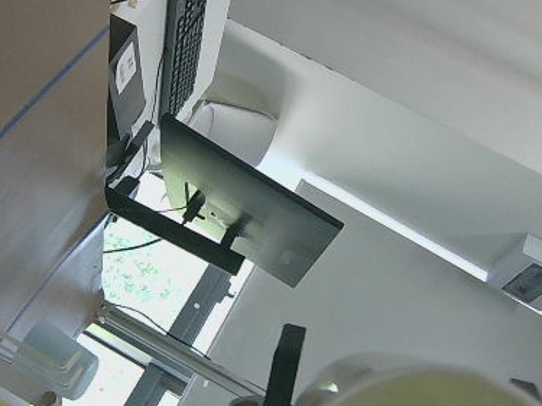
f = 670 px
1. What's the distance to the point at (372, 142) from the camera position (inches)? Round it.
It's 100 in away.
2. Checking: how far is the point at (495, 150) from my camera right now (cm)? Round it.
Looks like 231 cm.
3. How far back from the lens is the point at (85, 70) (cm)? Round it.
It's roughly 74 cm from the lens.
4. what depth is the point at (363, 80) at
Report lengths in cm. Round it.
That's 235 cm.
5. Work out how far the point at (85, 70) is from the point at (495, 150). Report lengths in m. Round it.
~1.84 m
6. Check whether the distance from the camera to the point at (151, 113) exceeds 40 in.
yep
